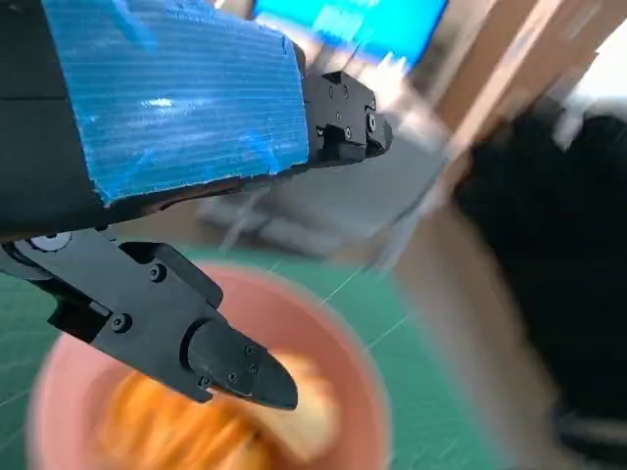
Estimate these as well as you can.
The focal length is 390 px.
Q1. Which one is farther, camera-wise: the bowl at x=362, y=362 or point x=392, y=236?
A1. point x=392, y=236

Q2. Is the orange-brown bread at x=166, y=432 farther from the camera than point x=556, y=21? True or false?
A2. false

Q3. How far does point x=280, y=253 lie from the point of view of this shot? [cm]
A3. ~157.1 centimeters

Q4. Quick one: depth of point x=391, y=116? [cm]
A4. ~95.7 centimeters

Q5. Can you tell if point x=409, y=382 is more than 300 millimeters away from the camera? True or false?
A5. true

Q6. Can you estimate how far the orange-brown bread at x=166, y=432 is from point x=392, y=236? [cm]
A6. ~86.7 centimeters

